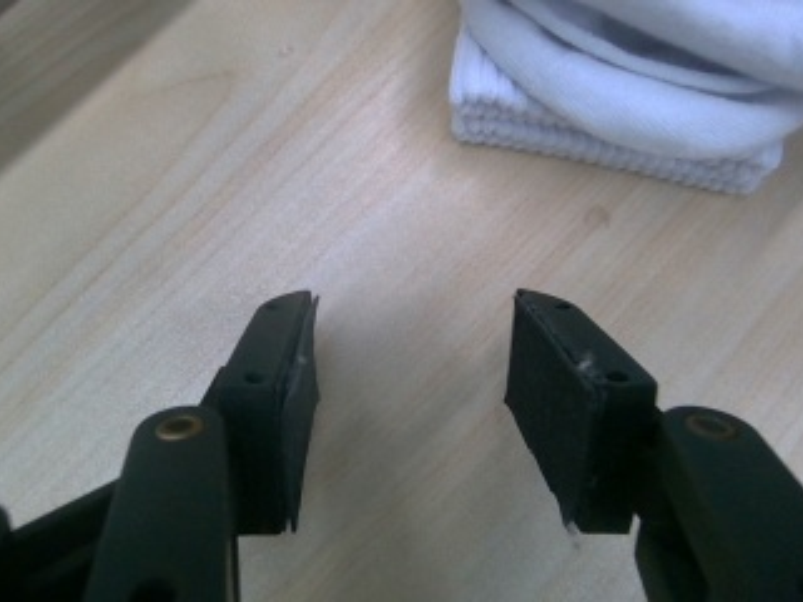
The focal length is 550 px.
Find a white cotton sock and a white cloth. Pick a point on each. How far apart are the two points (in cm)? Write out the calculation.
White cotton sock: at (658, 119), depth ≈ 10.5 cm
White cloth: at (500, 119), depth ≈ 12.2 cm
Difference across the image ≈ 2.7 cm
Depth difference = 12.2 - 10.5 = 1.7 cm
Distance = sqrt(difference across the image^2 + depth difference^2) = sqrt(2.7^2 + 1.7^2) = 3.2 cm
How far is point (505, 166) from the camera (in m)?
0.13
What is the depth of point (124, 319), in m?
0.12
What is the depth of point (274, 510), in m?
0.07
